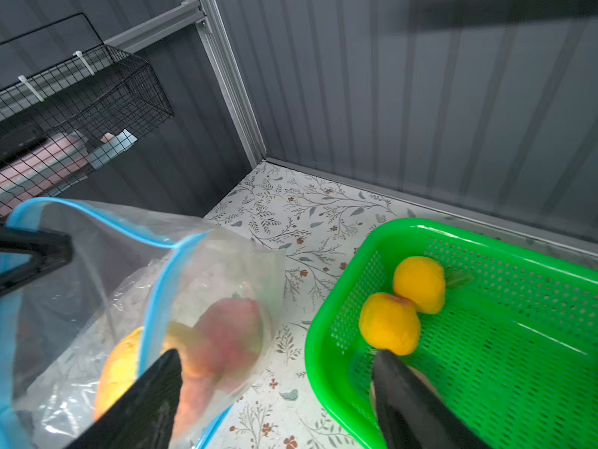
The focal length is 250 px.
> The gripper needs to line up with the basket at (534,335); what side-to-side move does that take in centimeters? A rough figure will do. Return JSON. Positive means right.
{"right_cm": 32}
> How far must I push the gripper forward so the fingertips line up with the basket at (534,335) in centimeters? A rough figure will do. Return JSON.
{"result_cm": 16}
